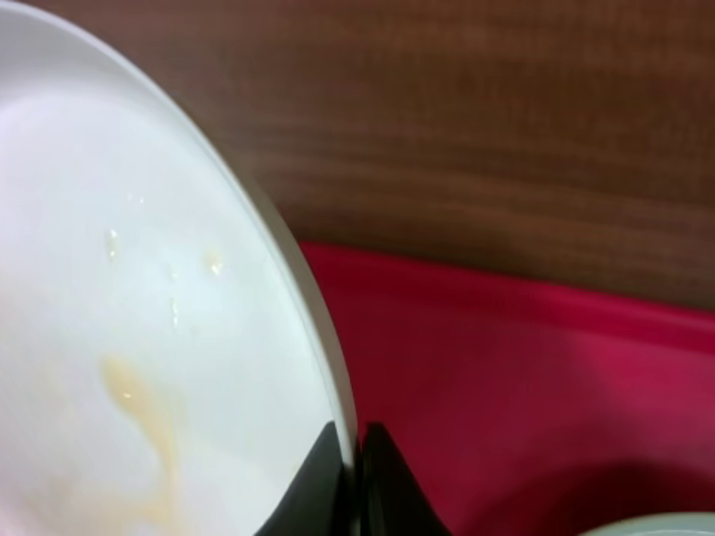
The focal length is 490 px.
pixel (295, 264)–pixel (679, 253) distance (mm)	174
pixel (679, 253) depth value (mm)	192
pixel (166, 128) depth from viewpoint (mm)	112
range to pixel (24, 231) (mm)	137
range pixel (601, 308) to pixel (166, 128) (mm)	161
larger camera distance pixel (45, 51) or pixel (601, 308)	pixel (601, 308)
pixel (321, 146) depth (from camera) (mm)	214
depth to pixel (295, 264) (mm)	89
